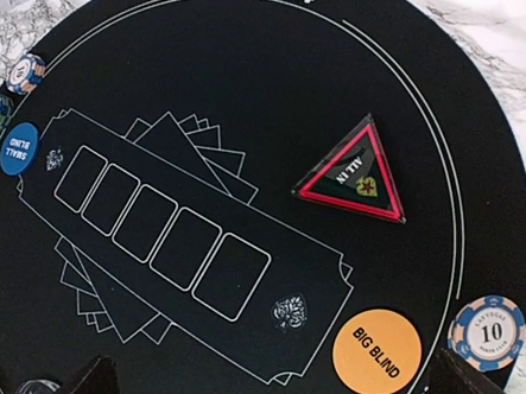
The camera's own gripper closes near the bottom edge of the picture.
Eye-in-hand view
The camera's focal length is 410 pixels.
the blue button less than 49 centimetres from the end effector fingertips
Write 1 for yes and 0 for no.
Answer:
1
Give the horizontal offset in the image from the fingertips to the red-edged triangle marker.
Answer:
For the red-edged triangle marker: 4.8 centimetres right.
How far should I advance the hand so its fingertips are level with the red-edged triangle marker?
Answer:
14.9 centimetres in the pointing direction.
